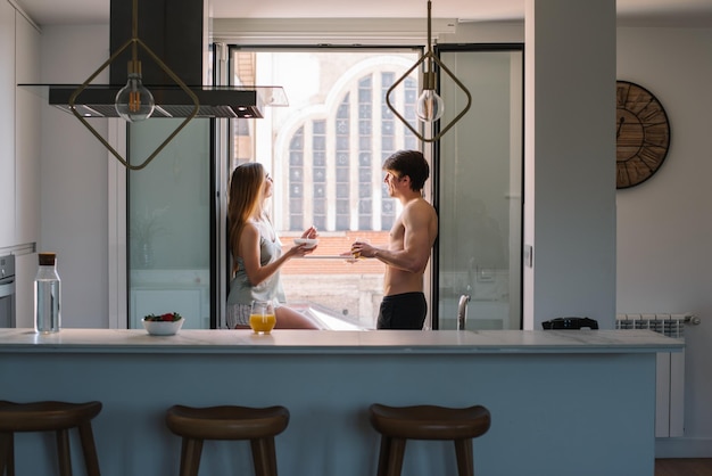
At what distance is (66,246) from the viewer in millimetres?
5285

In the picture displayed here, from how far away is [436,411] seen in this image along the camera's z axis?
9.62ft

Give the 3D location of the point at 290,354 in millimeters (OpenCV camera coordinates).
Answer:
(-238, 424, 3188)

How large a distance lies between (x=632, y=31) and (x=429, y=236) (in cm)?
196

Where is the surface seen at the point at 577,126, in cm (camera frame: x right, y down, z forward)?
(106, -53, 420)

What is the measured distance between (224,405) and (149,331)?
45 cm

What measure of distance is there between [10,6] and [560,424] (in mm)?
3467

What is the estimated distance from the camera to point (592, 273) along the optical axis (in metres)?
4.19

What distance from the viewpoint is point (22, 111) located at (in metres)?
4.86

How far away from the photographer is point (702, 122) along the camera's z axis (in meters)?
5.38

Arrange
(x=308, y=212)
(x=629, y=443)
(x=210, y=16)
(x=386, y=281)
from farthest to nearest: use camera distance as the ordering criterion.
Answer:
(x=308, y=212) → (x=386, y=281) → (x=210, y=16) → (x=629, y=443)

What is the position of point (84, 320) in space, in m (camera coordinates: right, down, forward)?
(-1.63, 0.50, 5.29)

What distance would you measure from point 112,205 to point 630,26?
3.33 m

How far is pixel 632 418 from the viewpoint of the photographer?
127 inches

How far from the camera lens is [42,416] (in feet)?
9.25

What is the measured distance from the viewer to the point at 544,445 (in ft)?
10.6

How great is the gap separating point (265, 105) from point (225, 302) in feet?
7.49

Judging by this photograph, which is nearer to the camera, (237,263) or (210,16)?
(210,16)

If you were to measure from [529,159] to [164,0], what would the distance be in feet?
6.09

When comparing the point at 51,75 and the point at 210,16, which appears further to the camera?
the point at 51,75

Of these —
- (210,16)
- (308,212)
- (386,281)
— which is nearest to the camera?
(210,16)

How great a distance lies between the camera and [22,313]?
474cm

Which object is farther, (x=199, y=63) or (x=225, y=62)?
(x=225, y=62)
